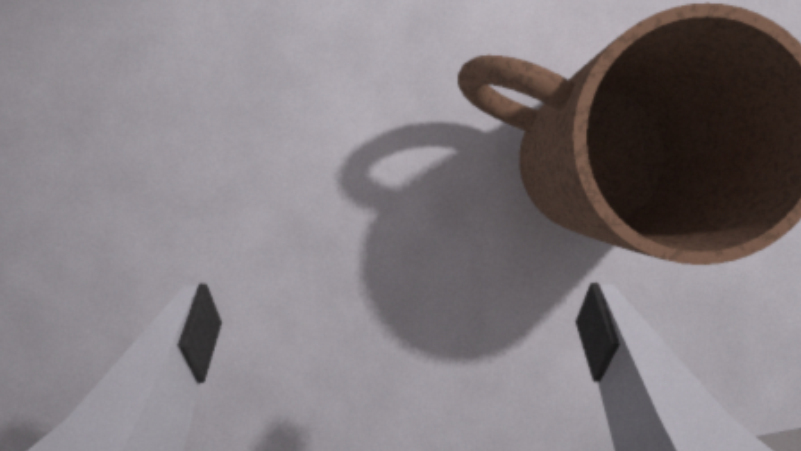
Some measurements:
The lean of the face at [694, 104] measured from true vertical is 3°.
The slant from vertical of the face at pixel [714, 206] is 2°.
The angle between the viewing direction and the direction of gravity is 3°.
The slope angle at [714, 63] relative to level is 88°.
